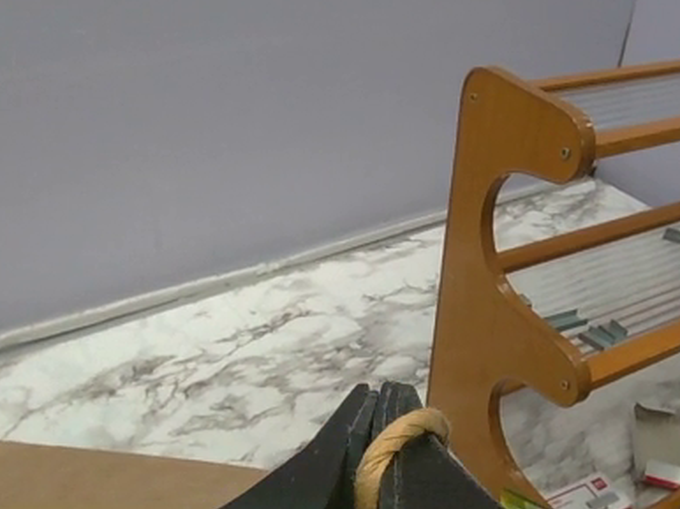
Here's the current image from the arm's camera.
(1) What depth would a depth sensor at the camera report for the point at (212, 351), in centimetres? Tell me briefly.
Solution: Looks like 66.3 centimetres.
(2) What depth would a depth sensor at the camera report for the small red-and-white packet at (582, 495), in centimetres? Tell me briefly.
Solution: Looks like 48.5 centimetres.
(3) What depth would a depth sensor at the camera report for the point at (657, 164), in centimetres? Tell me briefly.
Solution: Looks like 94.9 centimetres.
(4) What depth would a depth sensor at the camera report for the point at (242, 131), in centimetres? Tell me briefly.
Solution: Looks like 72.0 centimetres.
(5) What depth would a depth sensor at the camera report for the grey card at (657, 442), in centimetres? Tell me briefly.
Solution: Looks like 54.4 centimetres.
